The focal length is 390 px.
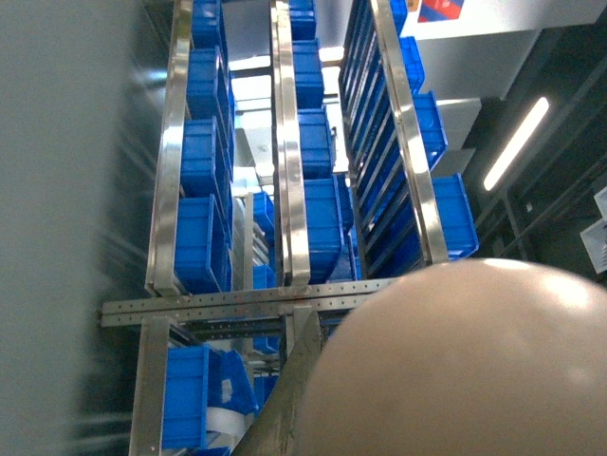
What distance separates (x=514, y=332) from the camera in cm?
7.5

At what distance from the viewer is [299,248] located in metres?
1.548

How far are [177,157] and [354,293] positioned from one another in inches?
39.65

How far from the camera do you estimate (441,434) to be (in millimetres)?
69

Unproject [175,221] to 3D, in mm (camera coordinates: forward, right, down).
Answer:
(1618, -577, -62)

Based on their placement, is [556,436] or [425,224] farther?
[425,224]

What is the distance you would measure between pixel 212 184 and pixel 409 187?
35.27 inches

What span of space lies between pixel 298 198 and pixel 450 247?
2.201 ft

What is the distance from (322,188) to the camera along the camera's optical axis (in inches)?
67.83

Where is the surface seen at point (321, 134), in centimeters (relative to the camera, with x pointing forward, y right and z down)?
(186.1, 4.5, -49.8)

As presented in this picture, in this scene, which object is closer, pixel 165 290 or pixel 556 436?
pixel 556 436

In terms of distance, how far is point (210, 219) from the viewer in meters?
1.662

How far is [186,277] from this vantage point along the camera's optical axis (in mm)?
1629

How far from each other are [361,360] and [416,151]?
174.9cm

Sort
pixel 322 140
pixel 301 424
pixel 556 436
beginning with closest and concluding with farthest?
pixel 556 436
pixel 301 424
pixel 322 140

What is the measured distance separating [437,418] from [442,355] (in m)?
0.012

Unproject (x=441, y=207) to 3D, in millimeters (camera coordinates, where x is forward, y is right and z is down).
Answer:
(1662, 566, -126)

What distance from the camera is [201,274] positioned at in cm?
162.0

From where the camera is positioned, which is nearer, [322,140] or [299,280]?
[299,280]

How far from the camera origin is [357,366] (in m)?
0.084

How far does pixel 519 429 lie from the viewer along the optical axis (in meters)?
0.067

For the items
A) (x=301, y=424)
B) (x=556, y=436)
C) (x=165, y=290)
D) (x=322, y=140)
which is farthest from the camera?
(x=322, y=140)

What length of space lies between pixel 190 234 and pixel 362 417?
64.68 inches
